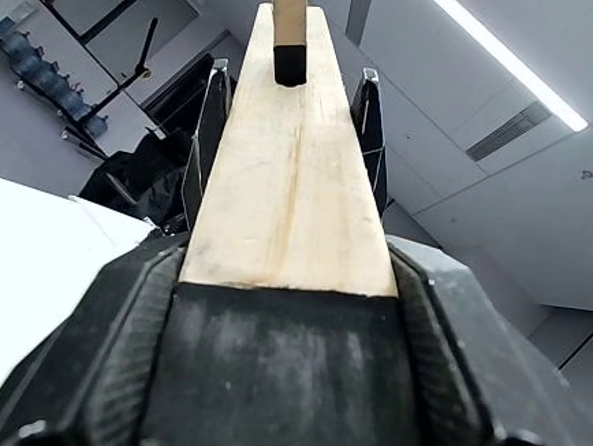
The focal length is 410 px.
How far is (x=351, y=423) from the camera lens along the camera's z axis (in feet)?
0.206

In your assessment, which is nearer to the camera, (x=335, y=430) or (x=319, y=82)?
(x=335, y=430)

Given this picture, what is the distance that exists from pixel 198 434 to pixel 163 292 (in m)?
0.024

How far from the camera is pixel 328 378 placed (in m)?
0.066

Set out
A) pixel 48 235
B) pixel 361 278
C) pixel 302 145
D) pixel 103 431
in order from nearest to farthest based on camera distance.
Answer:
1. pixel 103 431
2. pixel 361 278
3. pixel 302 145
4. pixel 48 235

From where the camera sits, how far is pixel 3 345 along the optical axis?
0.408 meters

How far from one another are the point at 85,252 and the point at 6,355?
372 millimetres

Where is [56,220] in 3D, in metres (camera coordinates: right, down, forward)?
(-0.432, -0.004, 0.749)

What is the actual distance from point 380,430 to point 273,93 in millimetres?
100

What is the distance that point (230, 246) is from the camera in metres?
0.083

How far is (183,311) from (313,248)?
0.028 m

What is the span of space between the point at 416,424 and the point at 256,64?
121 mm

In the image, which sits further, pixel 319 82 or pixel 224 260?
pixel 319 82

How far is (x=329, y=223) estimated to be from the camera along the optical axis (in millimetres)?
90

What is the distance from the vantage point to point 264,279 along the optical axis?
77mm

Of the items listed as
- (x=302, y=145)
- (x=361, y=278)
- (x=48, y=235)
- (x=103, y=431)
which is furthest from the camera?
(x=48, y=235)

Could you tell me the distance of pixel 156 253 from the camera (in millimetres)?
78

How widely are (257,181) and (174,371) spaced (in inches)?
1.96

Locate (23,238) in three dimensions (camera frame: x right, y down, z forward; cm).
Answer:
(-39.5, 2.3, 60.3)

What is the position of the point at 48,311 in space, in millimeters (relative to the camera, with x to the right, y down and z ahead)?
(-308, 110, 517)

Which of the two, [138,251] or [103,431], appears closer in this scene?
[103,431]

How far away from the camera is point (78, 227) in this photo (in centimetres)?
81.1

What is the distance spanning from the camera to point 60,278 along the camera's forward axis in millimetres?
605
